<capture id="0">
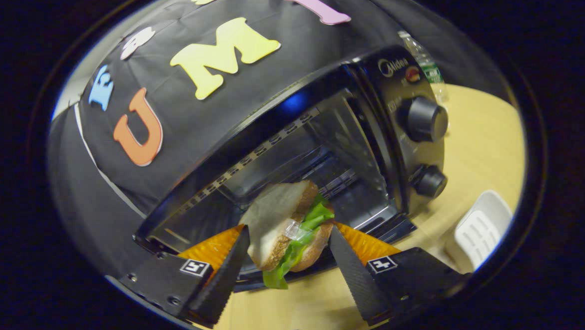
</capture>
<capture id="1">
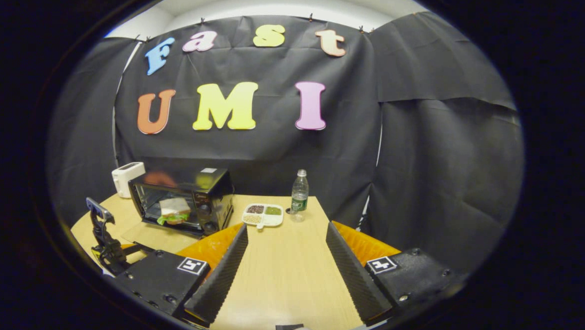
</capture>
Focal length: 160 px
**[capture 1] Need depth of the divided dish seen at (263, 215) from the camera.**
606mm

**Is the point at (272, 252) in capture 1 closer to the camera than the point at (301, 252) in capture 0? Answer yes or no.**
No

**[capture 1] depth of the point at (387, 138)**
768mm

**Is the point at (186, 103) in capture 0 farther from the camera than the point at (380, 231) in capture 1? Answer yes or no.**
No

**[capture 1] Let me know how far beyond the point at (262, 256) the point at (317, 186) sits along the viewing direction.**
498mm

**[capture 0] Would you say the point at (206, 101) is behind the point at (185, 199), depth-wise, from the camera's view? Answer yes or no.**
Yes

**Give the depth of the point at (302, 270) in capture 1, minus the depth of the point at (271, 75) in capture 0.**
-87mm

